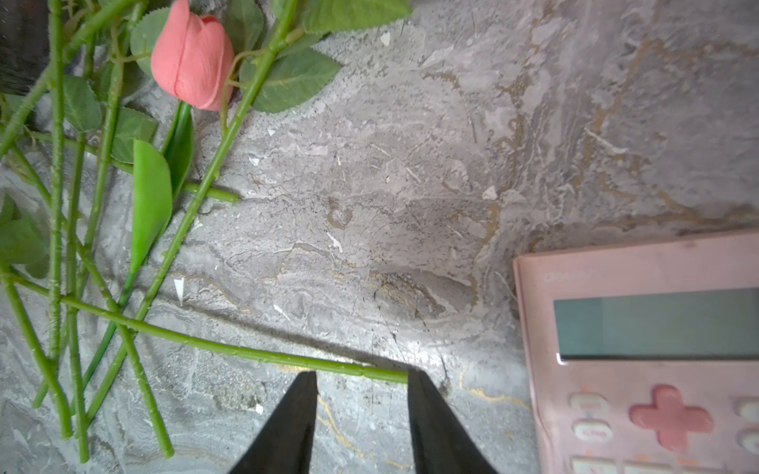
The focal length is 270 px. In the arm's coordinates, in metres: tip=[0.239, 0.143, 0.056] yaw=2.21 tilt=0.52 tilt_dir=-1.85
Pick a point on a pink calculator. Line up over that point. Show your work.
Pink calculator: pixel (641, 318)
Going straight down, the gripper lands at: (396, 329)
Error right in the picture ≈ 0.095 m
Error up in the picture ≈ 0.022 m
Picture right, in the arm's axes = (cos(yaw), sin(yaw)) = (cos(2.21), sin(2.21)) = (-0.597, 0.803)
Picture up, in the arm's axes = (-sin(yaw), cos(yaw)) = (-0.803, -0.597)
Move = error right × picture right + error up × picture up = 0.095 × (-0.597, 0.803) + 0.022 × (-0.803, -0.597) = (-0.074, 0.063) m
Goal = tip + move = (0.239, 0.143) + (-0.074, 0.063) = (0.165, 0.206) m
Length of the move = √((-0.074)² + 0.063²) = 0.097 m
Already lined up (within 0.02 m)? 0.097 ≥ 0.02, so no
